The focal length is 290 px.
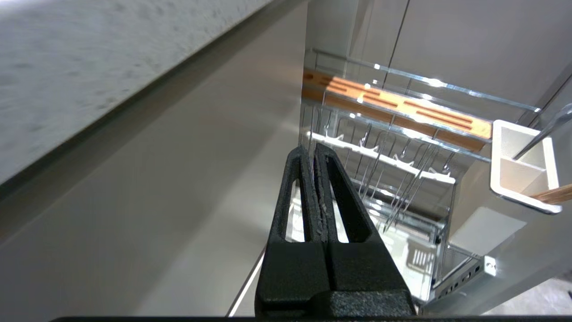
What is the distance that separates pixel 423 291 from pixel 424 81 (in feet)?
1.65

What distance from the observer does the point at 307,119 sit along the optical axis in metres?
0.58

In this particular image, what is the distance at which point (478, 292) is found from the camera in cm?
55.3

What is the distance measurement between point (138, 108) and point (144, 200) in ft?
0.19

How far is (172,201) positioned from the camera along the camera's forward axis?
0.20 m

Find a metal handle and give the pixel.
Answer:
(542,134)

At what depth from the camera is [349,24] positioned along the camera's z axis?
574 mm

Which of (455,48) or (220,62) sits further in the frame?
(455,48)

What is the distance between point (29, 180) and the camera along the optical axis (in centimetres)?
11.6

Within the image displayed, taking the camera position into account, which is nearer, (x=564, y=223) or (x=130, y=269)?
(x=130, y=269)

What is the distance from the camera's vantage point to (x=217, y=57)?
20.1 centimetres

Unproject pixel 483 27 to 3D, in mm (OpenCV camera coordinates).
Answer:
(364, -249, 519)

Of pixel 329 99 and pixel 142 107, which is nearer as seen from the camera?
pixel 142 107

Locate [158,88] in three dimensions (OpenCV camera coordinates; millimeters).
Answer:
(-70, -43, 163)

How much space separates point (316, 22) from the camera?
0.59m

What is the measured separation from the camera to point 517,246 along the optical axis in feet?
1.53

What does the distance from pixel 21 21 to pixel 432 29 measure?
63.9 centimetres

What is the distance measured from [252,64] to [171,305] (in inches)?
8.64
